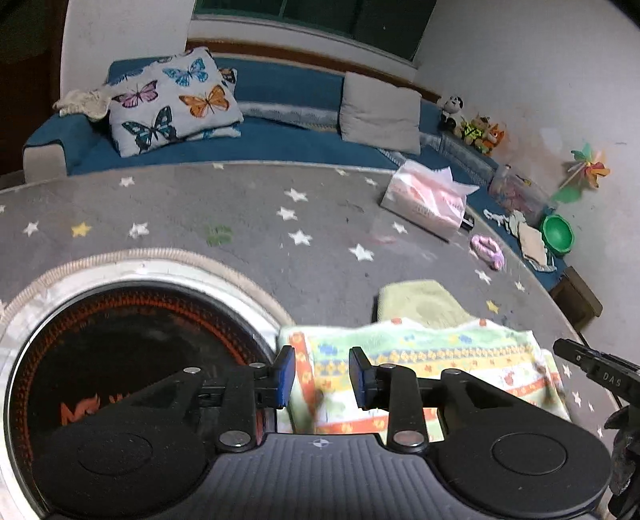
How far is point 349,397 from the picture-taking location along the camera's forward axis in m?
0.196

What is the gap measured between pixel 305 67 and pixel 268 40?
586mm

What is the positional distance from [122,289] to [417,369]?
0.858 feet

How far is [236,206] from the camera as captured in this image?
0.343 metres

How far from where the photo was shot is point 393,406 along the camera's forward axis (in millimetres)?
76

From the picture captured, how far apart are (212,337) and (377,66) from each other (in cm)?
280.3

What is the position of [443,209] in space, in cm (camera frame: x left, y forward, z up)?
(-17.8, 40.2, 10.6)

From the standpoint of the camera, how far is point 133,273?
0.771 ft

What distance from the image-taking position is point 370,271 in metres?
0.326

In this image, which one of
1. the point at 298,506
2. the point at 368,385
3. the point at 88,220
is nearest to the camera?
the point at 298,506

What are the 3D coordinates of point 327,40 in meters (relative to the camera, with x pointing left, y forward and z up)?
(-0.038, 1.802, 1.924)

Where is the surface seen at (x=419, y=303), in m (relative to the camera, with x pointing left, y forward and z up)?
(-0.097, 0.286, -0.022)

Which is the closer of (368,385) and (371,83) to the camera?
(368,385)

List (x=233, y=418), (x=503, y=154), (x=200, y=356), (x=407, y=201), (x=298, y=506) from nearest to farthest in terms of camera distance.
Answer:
(x=298, y=506) → (x=233, y=418) → (x=200, y=356) → (x=407, y=201) → (x=503, y=154)

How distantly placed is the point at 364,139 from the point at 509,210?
1.014 meters

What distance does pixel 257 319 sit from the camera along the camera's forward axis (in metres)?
0.245

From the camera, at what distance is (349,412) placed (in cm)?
18.9

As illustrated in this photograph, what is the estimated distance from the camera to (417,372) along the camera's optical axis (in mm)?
220

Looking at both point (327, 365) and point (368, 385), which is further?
point (327, 365)

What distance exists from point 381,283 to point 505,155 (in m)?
2.124

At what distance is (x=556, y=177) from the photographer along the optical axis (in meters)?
1.405

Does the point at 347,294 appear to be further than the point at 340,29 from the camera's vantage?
No

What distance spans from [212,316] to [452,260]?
1.060 ft
